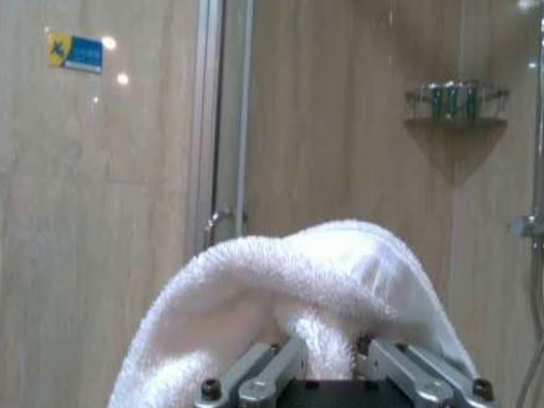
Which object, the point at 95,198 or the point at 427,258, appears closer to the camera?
the point at 95,198

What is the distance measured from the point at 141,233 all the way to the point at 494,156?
0.99m

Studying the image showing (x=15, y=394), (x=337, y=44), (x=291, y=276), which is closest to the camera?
(x=291, y=276)

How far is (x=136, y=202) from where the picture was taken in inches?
42.04

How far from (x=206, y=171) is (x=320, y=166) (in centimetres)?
33.4

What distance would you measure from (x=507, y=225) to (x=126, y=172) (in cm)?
101.6

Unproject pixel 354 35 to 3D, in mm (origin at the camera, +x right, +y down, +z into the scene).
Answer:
(251, -383, 1207)

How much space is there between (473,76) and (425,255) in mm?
452

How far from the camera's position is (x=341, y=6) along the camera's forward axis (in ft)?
3.93

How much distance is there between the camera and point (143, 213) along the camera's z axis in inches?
42.16

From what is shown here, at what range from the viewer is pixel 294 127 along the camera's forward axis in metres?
1.17

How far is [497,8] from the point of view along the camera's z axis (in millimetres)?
1135

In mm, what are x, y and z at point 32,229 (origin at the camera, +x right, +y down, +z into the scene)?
(-562, 45, 1022)

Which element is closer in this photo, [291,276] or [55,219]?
[291,276]

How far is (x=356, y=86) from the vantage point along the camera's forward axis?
120.9 centimetres

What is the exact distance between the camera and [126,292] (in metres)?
1.06

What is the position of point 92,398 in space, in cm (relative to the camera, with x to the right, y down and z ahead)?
(-43.8, 36.0, 104.8)

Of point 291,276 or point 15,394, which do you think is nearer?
point 291,276

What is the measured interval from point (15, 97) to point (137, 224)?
0.35 m

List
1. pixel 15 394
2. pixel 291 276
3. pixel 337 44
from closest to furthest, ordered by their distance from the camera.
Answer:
1. pixel 291 276
2. pixel 15 394
3. pixel 337 44

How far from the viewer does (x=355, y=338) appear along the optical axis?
17.5cm

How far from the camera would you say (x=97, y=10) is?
3.456 ft

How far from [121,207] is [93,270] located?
13.3 cm
